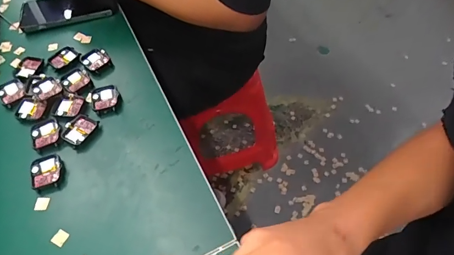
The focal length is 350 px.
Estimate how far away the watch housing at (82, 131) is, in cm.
46.9
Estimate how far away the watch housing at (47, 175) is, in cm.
43.7
